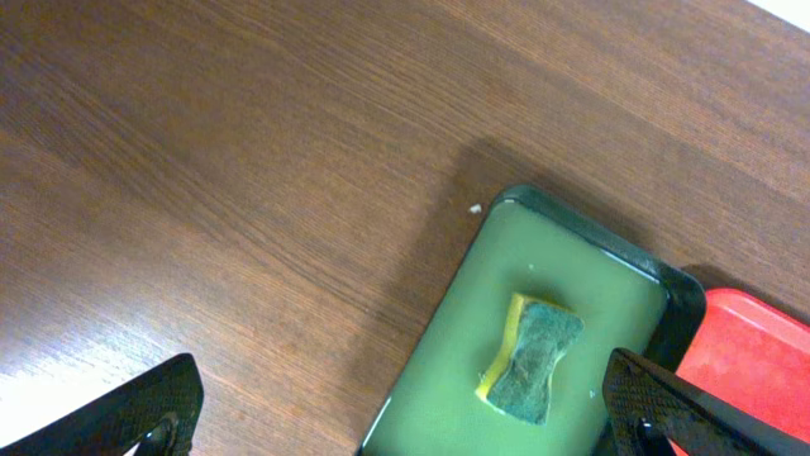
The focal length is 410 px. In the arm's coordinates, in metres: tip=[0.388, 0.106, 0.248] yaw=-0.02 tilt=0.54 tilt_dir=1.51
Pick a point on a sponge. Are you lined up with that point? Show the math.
Sponge: at (544, 328)
Spot straight below the gripper: (397, 293)
Gap right in the picture ≈ 0.118 m
Gap up in the picture ≈ -0.026 m
Picture right, in the arm's axes = (cos(yaw), sin(yaw)) = (cos(-0.02), sin(-0.02)) = (1.000, -0.020)
Picture up, in the arm's axes = (-sin(yaw), cos(yaw)) = (0.020, 1.000)
Move = gap right × picture right + gap up × picture up = 0.118 × (1.000, -0.020) + (-0.026) × (0.020, 1.000) = (0.117, -0.028) m
Goal = tip + move = (0.388, 0.106) + (0.117, -0.028) = (0.505, 0.078) m
Distance to move = √(0.117² + (-0.028)²) = 0.120 m
Lined up (within 0.02 m)? 0.120 ≥ 0.02, so no
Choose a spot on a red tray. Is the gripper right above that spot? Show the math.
Red tray: at (747, 360)
Spot straight below the gripper: (397, 293)
Gap right in the picture ≈ 0.305 m
Gap up in the picture ≈ -0.056 m
Picture right, in the arm's axes = (cos(yaw), sin(yaw)) = (cos(-0.02), sin(-0.02)) = (1.000, -0.020)
Picture up, in the arm's axes = (-sin(yaw), cos(yaw)) = (0.020, 1.000)
Move = gap right × picture right + gap up × picture up = 0.305 × (1.000, -0.020) + (-0.056) × (0.020, 1.000) = (0.304, -0.062) m
Goal = tip + move = (0.388, 0.106) + (0.304, -0.062) = (0.692, 0.044) m
Distance to move = √(0.304² + (-0.062)²) = 0.310 m
Lined up (within 0.02 m)? 0.310 ≥ 0.02, so no
